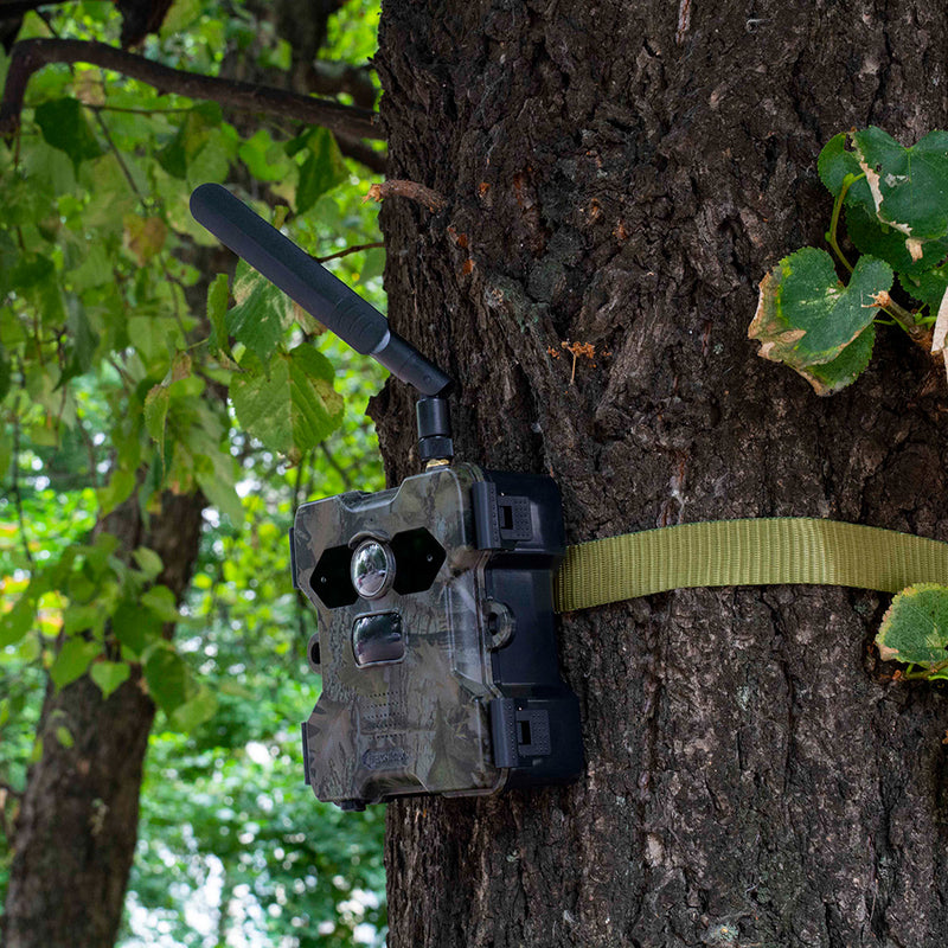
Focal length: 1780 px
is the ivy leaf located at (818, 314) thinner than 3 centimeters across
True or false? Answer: false
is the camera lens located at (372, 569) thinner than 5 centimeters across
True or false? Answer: true
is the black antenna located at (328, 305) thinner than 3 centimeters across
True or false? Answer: true
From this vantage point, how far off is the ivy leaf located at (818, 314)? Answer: roughly 67 centimeters
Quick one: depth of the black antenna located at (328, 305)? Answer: roughly 74 centimeters
